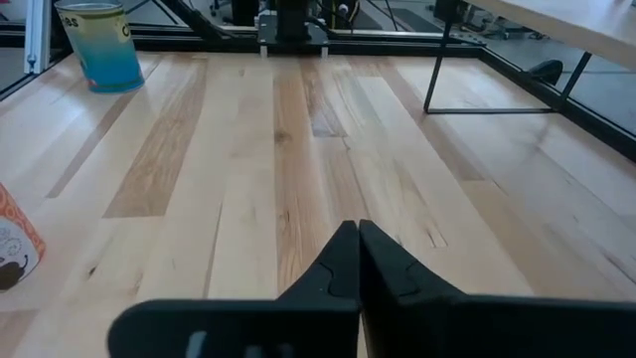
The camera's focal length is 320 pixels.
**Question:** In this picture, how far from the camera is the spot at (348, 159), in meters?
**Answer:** 0.328 m

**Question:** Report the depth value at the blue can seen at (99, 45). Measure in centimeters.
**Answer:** 37.2 cm

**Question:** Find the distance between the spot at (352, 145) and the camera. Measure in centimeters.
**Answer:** 34.9 cm

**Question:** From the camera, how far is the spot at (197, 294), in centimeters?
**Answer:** 20.3 cm

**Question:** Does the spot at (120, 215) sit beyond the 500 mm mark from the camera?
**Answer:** Nope

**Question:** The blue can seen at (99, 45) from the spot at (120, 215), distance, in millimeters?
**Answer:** 240 mm

